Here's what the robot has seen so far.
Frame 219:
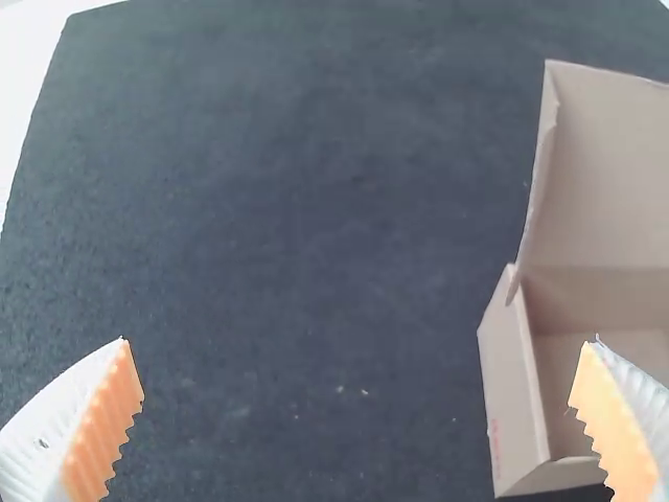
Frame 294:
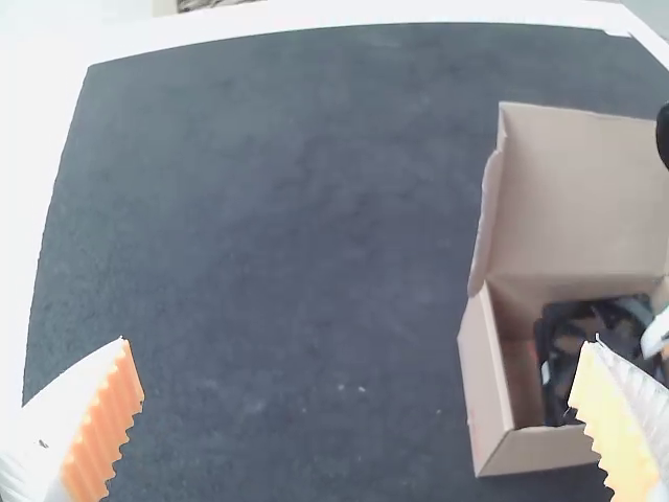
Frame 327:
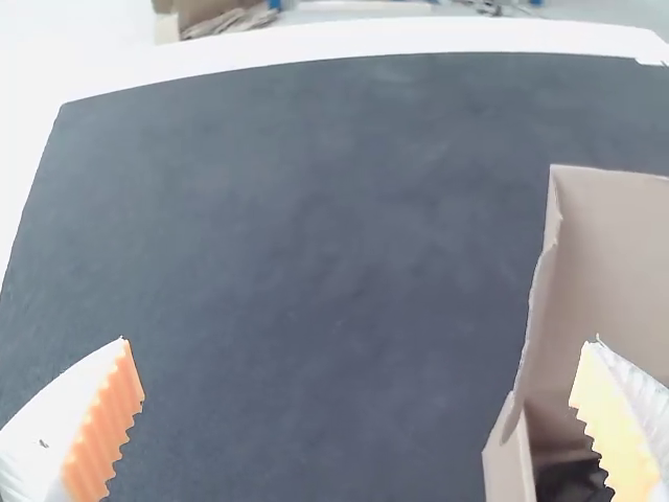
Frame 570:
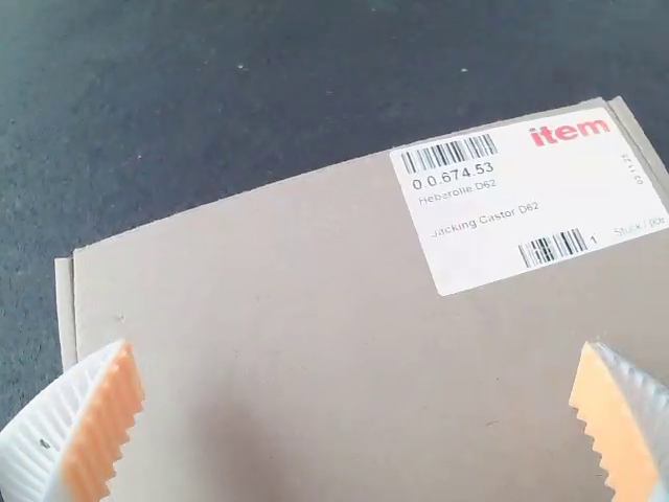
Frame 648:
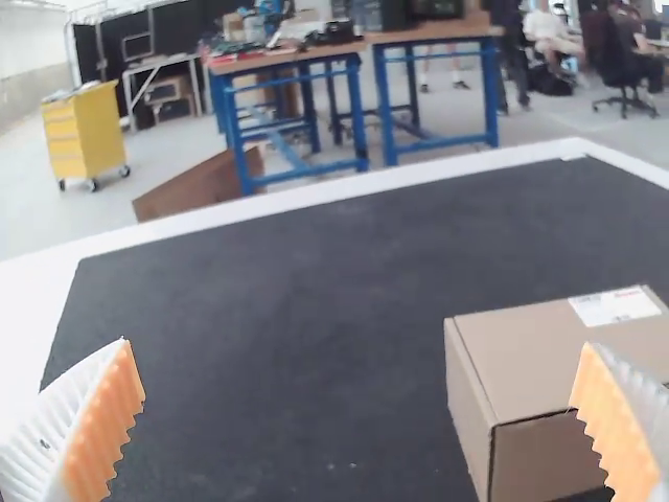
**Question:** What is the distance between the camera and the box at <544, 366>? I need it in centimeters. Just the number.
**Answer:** 34.7

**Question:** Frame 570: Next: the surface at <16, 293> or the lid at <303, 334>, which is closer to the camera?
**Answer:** lid at <303, 334>

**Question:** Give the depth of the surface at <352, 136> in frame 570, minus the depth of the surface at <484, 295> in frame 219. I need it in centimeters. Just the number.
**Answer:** -16.5

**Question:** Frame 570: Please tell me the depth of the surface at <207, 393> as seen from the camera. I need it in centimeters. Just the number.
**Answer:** 12.8

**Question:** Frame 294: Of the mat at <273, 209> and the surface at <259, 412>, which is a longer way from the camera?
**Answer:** mat at <273, 209>

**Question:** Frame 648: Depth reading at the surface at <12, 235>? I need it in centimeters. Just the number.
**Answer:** 354.6

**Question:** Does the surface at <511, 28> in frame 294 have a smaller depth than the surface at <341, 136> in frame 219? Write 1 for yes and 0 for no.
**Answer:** 0

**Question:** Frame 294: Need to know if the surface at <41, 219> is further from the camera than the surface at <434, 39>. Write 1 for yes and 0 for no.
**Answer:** 0

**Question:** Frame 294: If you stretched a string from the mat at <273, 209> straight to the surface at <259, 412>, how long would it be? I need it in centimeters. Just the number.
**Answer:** 22.5

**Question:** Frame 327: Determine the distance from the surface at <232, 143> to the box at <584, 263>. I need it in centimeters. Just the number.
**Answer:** 44.8

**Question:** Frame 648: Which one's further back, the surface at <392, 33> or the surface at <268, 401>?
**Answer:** surface at <392, 33>

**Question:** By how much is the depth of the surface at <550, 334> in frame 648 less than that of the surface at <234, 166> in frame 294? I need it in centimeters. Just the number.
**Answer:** 23.9

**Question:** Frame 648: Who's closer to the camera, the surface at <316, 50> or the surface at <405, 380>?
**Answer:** surface at <405, 380>

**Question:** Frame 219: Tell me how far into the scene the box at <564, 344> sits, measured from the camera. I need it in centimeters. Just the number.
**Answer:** 41.0

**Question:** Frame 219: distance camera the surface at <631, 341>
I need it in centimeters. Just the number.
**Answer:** 40.9

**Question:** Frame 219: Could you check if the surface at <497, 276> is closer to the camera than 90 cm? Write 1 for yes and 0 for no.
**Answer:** 1

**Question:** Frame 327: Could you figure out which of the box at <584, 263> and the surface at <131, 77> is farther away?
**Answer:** surface at <131, 77>

